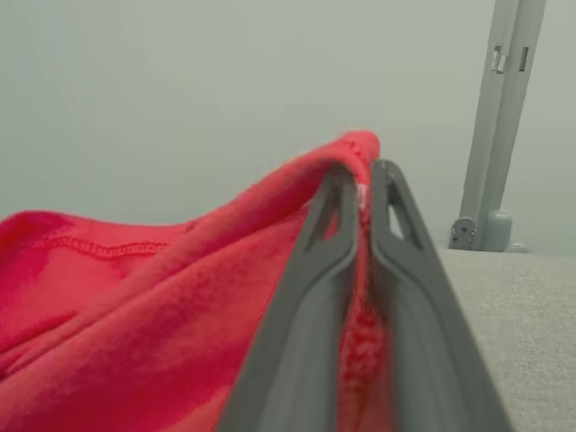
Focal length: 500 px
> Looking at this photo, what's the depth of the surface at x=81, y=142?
0.736 m
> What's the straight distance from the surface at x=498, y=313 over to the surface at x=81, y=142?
0.610 m
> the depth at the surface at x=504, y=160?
0.699 m
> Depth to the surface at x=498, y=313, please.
0.358 m
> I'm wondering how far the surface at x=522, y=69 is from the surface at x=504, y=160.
0.136 m
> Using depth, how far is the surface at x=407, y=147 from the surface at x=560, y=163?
0.234 m
